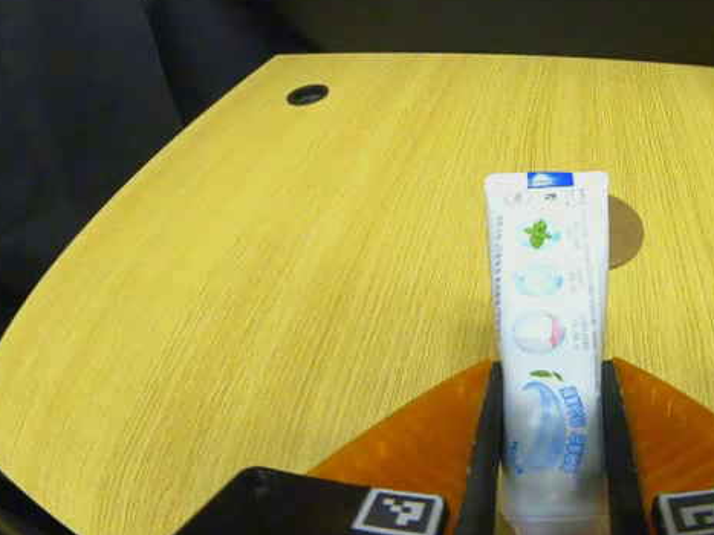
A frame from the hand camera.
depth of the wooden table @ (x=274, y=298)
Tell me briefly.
Depth: 329 mm.
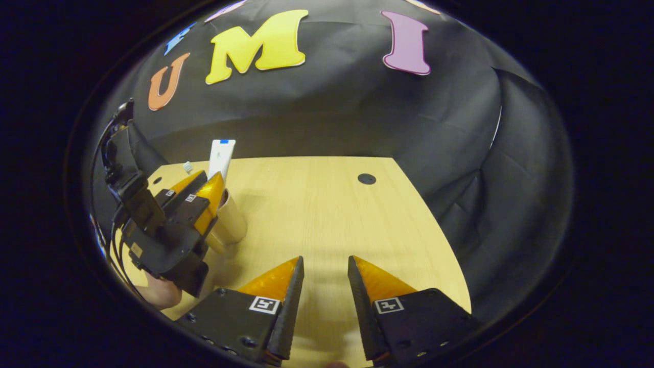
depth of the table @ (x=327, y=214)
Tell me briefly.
Depth: 334 mm.
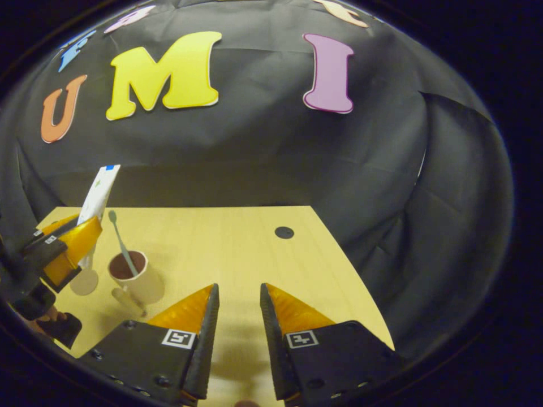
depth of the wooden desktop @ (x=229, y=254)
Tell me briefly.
Depth: 371 mm.
